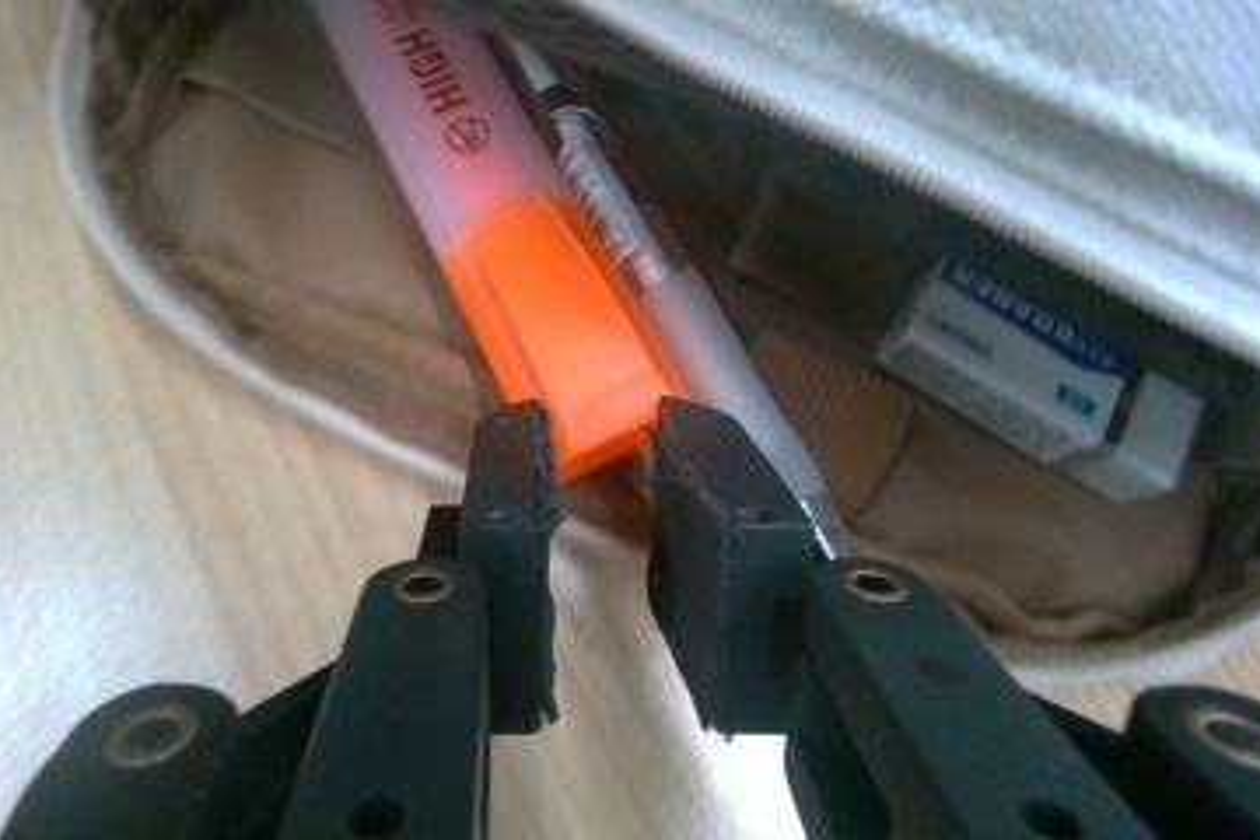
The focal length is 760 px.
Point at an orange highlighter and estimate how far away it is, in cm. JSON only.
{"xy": [516, 246], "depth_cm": 10.6}
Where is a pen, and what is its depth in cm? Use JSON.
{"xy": [687, 323], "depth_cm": 10.5}
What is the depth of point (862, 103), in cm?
7.7
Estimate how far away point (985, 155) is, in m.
0.076
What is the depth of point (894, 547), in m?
0.117
